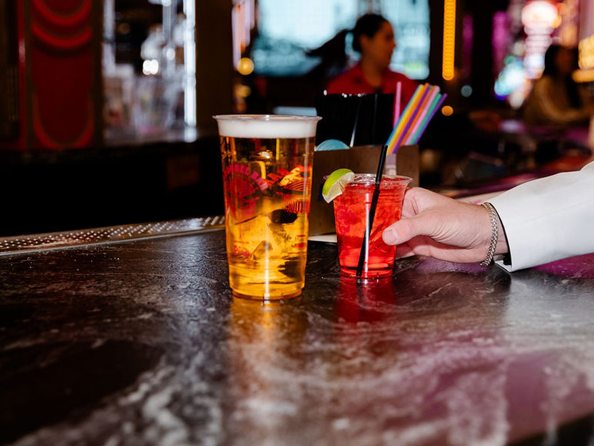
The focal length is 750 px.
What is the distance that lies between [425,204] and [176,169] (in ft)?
8.51

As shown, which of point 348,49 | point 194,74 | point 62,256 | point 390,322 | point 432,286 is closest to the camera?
point 390,322

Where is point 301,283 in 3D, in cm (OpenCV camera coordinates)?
(1, 7, 86)

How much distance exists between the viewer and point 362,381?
597mm

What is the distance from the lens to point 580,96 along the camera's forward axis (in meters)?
6.51

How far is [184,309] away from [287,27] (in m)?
6.29

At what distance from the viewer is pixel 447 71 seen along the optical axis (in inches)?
251

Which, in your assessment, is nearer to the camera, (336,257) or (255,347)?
(255,347)

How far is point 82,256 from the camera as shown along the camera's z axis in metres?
1.09

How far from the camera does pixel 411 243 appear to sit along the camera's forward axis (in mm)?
1066

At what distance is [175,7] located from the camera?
524 cm

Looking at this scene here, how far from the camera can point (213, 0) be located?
17.7 feet

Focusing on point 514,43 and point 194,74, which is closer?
point 194,74

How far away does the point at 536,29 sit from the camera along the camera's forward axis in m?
17.5

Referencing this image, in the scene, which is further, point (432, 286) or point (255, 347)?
point (432, 286)

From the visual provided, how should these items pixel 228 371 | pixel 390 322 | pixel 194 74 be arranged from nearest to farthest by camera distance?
pixel 228 371, pixel 390 322, pixel 194 74

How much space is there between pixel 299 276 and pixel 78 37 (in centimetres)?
285

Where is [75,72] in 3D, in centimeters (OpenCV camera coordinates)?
(-99, -67, 339)

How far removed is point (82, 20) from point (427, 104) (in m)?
2.57

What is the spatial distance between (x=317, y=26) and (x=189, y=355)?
6.30 meters

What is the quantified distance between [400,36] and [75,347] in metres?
6.06

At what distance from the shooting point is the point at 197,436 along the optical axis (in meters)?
0.50

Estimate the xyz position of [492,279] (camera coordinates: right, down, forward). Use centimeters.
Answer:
(25, 7, 96)
